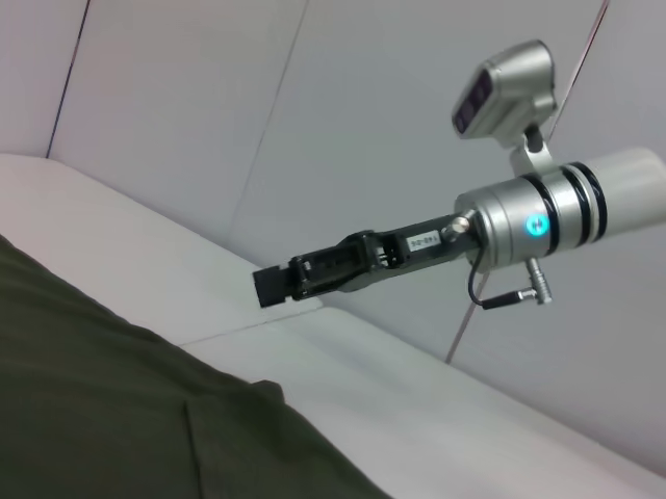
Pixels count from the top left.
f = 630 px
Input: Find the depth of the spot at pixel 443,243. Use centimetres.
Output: About 43.5 cm
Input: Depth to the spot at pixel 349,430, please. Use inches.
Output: About 21.2 in
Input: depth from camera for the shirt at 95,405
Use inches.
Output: About 17.1 in
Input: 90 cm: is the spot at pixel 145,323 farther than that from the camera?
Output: No
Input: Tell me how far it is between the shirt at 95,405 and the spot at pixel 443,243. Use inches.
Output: About 10.3 in
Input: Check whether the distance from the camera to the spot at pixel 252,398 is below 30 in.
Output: Yes
